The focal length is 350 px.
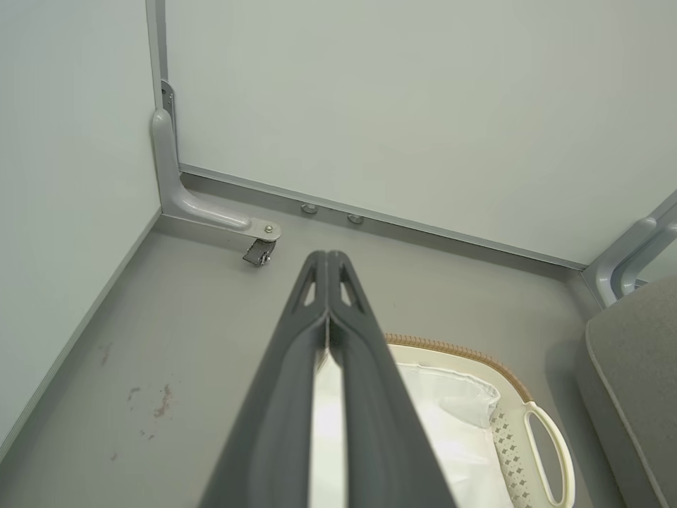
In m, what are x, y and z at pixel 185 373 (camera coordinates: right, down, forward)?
(-0.217, 0.171, 0.483)

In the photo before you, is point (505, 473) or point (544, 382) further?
point (544, 382)

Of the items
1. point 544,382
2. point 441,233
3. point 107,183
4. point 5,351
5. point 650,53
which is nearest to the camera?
point 5,351

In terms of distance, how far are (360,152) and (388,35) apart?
193mm

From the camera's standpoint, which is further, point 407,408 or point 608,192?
point 608,192

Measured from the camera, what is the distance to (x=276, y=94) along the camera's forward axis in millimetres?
554

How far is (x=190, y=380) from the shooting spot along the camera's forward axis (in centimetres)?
47.8

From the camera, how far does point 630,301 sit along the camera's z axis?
54.2cm

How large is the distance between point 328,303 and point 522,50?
58.4 cm

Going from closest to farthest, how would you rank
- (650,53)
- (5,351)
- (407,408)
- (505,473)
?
(407,408)
(5,351)
(505,473)
(650,53)

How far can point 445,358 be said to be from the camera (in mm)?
464

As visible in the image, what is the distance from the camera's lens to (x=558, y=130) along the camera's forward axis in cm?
58.4

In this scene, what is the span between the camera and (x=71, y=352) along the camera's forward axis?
45.5 centimetres

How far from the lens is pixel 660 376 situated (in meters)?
0.465

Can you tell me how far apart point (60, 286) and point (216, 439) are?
26.5cm

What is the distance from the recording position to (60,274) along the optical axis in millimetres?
343

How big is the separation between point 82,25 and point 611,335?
0.778 metres

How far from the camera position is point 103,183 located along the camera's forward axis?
37.9 centimetres

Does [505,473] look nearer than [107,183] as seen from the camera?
No

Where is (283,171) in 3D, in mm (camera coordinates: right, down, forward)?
(-105, -162, 658)

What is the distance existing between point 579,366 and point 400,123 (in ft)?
1.675

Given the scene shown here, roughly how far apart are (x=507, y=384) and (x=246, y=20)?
24.23 inches

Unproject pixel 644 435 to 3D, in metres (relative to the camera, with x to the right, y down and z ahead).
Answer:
(0.410, 0.244, 0.469)
